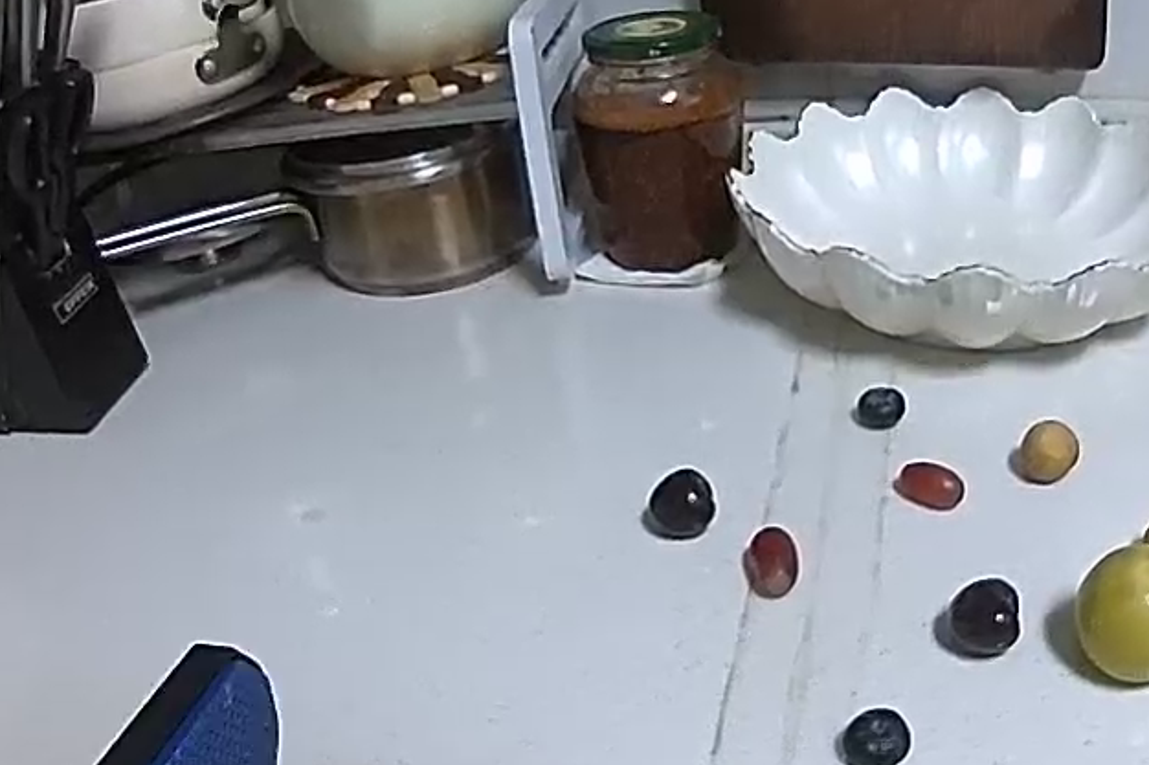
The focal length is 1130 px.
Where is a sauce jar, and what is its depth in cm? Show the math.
Location: (656, 99)
Opposite edges: (579, 140), (740, 140)
Size in the image = 740 - 579 = 161 px
Real size ≈ 9.4 cm
Distance = focal length × real size / size in the image = 1130 × 9.4 / 161 = 66.0 cm
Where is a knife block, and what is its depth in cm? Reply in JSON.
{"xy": [2, 323], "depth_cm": 52.9}
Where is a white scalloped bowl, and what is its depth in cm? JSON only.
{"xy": [960, 224], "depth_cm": 70.4}
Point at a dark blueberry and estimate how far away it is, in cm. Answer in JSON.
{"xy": [880, 738], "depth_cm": 35.2}
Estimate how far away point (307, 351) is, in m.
0.63
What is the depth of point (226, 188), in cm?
77.1
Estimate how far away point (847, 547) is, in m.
0.46
